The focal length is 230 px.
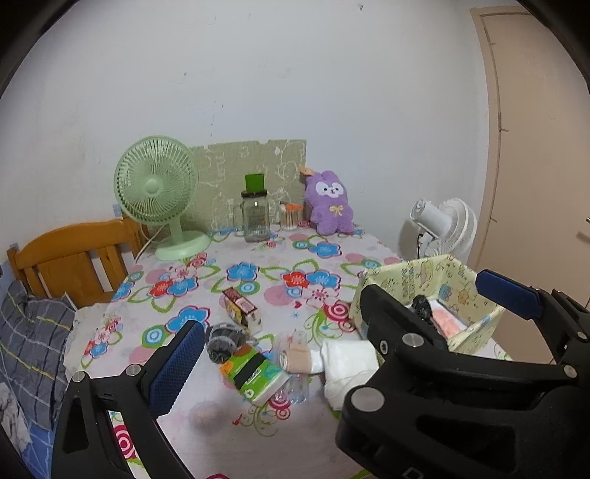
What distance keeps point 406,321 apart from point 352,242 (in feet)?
1.833

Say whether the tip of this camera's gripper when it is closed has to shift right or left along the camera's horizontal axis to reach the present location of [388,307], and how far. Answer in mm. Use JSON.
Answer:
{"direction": "right", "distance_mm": 35}

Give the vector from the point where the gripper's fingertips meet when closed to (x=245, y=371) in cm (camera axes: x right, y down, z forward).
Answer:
(-5.8, 9.5, 10.0)

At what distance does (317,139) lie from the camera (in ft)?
2.191

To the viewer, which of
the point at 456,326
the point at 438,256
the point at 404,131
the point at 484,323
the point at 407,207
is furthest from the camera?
the point at 407,207

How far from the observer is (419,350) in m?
0.052

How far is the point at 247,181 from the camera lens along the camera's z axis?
0.561 meters

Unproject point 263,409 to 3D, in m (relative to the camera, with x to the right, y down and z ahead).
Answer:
(-0.039, 0.174, 0.216)

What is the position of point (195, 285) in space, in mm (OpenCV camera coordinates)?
(-211, 58, 437)

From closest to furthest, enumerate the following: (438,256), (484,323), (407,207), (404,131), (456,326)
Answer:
(484,323)
(456,326)
(438,256)
(404,131)
(407,207)

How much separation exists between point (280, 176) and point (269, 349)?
1.828 feet

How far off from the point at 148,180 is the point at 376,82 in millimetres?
793

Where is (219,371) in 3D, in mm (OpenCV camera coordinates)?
(-103, 151, 263)

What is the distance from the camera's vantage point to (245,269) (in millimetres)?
493

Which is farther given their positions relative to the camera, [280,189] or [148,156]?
[280,189]

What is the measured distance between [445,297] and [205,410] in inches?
16.19

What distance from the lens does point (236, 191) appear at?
0.681m

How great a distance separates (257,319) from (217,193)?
0.498 m

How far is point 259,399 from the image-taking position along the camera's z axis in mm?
205

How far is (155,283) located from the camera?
1.438 feet

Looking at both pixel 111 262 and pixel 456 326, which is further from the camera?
pixel 111 262

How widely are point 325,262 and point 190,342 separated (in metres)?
0.444

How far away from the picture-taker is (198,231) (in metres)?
0.656

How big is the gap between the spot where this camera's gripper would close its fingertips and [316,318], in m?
0.237

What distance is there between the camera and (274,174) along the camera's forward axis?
68.7 cm

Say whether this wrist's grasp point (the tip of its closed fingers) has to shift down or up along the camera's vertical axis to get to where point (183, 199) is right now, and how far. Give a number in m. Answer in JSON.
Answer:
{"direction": "up", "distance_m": 0.169}

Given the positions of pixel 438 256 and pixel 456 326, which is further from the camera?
pixel 438 256
